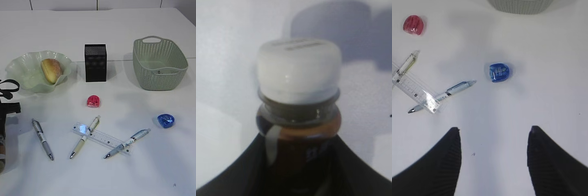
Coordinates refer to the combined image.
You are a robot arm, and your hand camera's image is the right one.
Q: How far away from the fingertips is the blue sharpener near (x=499, y=72)? Measure in inches. Roughly is fine. Number only.
A: 11
Q: If I wanted my jaws lined up with the ruler near (x=409, y=85), how far would I slide sideways? Measure in inches. Roughly is fine.
A: left by 7
Q: The ruler near (x=409, y=85) is how far from the camera? Measure in inches. Roughly is fine. Number only.
A: 17
